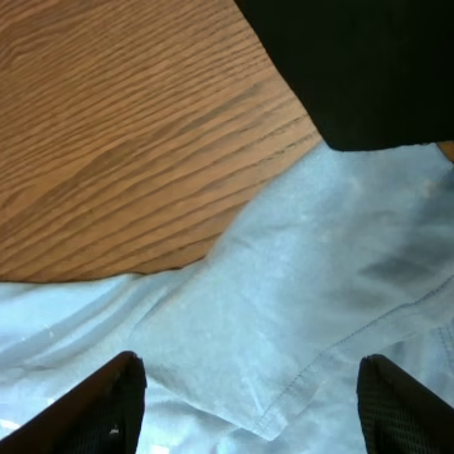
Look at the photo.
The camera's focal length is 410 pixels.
**Question:** Is the black garment at column 409, row 71 closer to the camera than the blue cloth at column 338, row 276? Answer closer if so, farther if not.
**Answer:** Closer

**Question:** As seen in the picture, which way should the gripper move horizontally to close the gap between itself and the black garment at column 409, row 71?
**Answer:** Right

**Question:** Which way, right or left, must a person slide the blue cloth at column 338, row 276 in this image to put it in line with the gripper?
**Answer:** Left

